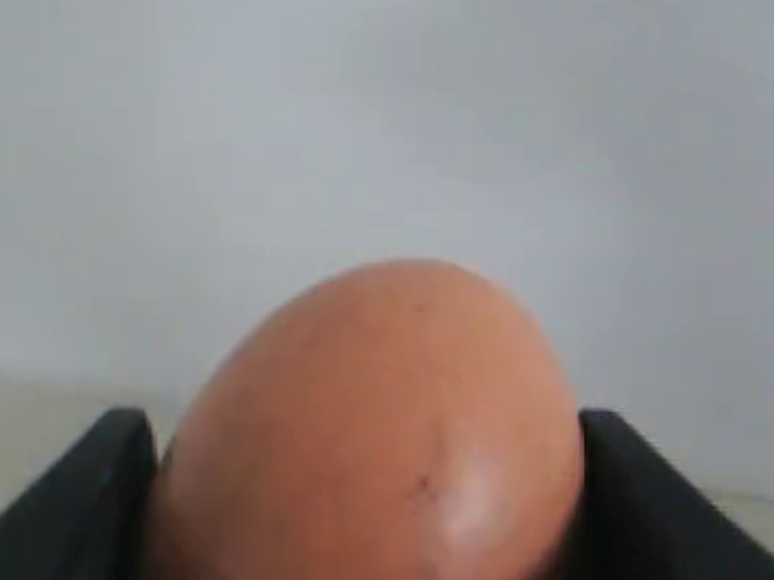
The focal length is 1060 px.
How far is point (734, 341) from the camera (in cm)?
48.9
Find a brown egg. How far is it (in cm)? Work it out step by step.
Pixel: (365, 492)
Opposite edges: (147, 512), (574, 512)
Apparent size = 574 - 147 = 427 px
Actual size ≈ 4.1 cm
Distance = focal length · actual size / apparent size = 1060 · 4.1 / 427 = 10.2 cm
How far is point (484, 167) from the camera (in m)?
0.522
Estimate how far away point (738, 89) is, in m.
0.446
